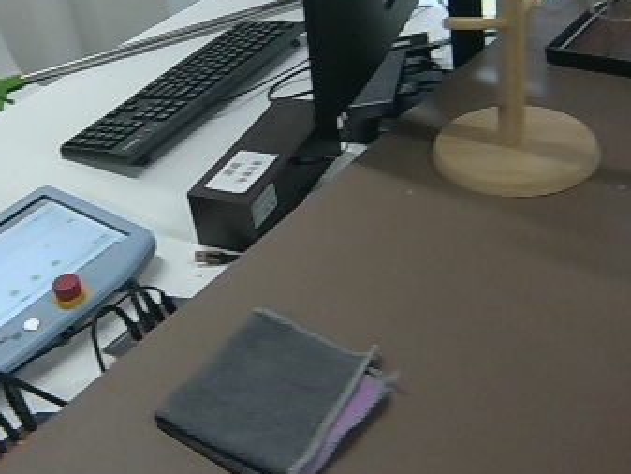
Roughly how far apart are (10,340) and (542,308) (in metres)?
0.481

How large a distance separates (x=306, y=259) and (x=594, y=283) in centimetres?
22.6

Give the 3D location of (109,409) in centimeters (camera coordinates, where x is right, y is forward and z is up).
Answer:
(-14.9, 63.2, -12.5)

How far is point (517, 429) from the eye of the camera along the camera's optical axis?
586 millimetres

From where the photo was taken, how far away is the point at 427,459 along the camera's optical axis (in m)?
0.573

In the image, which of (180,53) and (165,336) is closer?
(165,336)

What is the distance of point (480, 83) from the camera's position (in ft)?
3.173

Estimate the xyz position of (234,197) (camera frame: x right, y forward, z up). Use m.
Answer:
(-0.083, 0.902, 0.041)

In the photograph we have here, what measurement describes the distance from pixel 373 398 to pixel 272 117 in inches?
19.99

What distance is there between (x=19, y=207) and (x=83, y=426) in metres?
0.460

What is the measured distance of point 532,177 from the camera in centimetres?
79.2

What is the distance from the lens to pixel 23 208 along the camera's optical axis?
3.286ft

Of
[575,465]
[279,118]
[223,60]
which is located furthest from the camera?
[223,60]

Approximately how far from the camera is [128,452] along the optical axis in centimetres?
59.9

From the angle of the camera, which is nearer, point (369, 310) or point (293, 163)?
point (369, 310)

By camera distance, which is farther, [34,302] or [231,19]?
[231,19]

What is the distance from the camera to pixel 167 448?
59.9 centimetres

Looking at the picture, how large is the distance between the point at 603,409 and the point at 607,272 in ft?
0.459

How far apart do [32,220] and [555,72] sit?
60.7 centimetres

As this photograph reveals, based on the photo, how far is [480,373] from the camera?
627 millimetres

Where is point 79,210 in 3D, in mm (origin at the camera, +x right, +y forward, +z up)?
(-271, 983, 29)

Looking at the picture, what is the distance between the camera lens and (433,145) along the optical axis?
0.861m

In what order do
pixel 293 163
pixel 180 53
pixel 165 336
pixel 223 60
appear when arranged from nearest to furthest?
pixel 165 336, pixel 293 163, pixel 223 60, pixel 180 53
